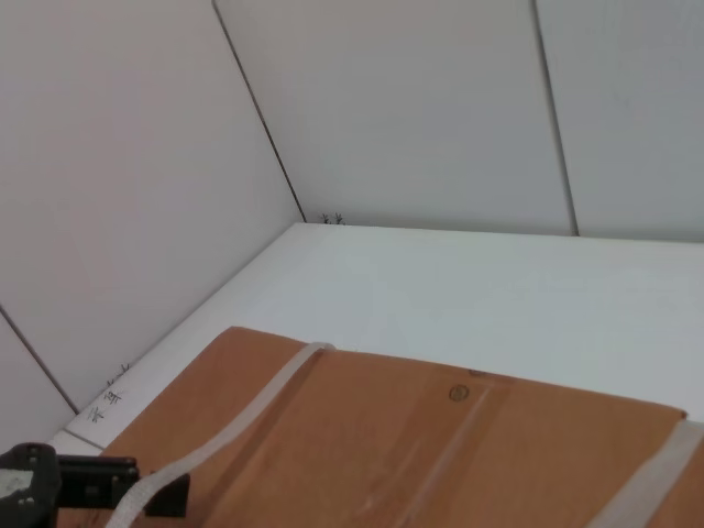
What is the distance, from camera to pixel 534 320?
0.57m

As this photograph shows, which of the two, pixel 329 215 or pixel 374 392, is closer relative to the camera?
pixel 374 392

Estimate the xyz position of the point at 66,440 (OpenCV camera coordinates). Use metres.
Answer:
(-0.294, 0.176, 0.675)

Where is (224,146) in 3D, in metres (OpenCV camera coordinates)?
(-0.163, -0.144, 0.810)

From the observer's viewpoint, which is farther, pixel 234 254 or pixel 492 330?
pixel 234 254

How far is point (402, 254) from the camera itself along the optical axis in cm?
75.0

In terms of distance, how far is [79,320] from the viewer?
0.70 metres

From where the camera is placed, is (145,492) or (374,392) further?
(374,392)

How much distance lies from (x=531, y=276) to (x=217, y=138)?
16.05 inches

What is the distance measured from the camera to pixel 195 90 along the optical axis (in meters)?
0.77

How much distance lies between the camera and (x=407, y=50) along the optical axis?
2.142 ft

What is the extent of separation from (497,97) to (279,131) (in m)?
0.32

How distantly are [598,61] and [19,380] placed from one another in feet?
1.99

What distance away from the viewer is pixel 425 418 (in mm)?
473

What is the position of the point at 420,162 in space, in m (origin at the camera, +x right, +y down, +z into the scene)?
(0.067, -0.114, 0.733)

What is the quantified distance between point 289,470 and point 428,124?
386 millimetres

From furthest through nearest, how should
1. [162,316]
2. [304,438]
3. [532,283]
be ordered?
[162,316] → [532,283] → [304,438]

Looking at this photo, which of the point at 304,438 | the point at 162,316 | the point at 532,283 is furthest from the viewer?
the point at 162,316

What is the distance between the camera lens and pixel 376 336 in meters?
0.63

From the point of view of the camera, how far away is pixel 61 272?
2.202 ft

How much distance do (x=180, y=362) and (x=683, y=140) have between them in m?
0.53

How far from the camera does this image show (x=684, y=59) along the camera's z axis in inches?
20.20

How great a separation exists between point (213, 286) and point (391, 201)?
0.24m
